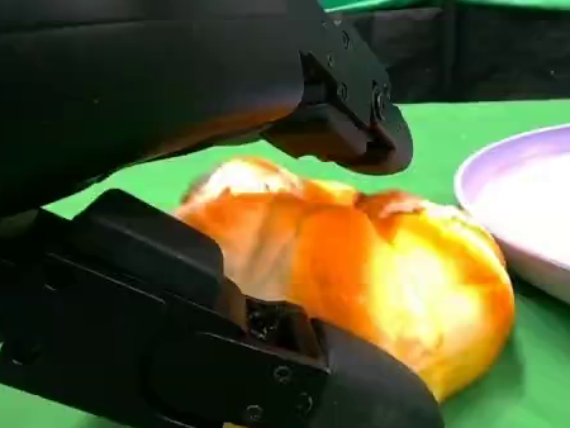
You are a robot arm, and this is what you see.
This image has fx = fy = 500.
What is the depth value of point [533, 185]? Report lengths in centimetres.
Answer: 24.3 centimetres
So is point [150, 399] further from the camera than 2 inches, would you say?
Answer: yes
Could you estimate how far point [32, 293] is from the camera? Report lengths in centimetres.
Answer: 7.6 centimetres
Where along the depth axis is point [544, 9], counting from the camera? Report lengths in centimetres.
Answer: 75.9 centimetres
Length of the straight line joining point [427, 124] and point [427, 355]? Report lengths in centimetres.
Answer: 34.8 centimetres
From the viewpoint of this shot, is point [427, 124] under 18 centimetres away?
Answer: no
